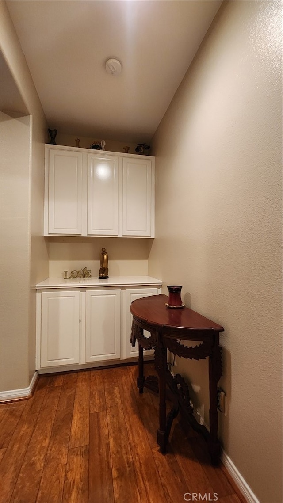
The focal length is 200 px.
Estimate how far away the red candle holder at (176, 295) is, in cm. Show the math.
Endpoints: (175, 285), (175, 308)
True size ≈ 17.2 cm
Apparent size = 308 - 285 = 23 px
Distance = focal length × true size / apparent size = 200 × 17.2 / 23 = 149.6 cm
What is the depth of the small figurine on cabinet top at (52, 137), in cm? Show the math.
Endpoints: (53, 129), (51, 144)
True size ≈ 17.9 cm
Apparent size = √((53 - 51)² + (144 - 129)²) = 15 px
Distance = focal length × true size / apparent size = 200 × 17.9 / 15 = 238.7 cm
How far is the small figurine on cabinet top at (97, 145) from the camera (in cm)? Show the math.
Endpoints: (90, 145), (105, 146)
True size ≈ 18.9 cm
Apparent size = √((105 - 90)² + (146 - 145)²) = 15 px
Distance = focal length × true size / apparent size = 200 × 18.9 / 15 = 252.0 cm
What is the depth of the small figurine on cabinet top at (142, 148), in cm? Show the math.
Endpoints: (135, 148), (150, 148)
True size ≈ 19.9 cm
Apparent size = 150 - 135 = 15 px
Distance = focal length × true size / apparent size = 200 × 19.9 / 15 = 265.3 cm
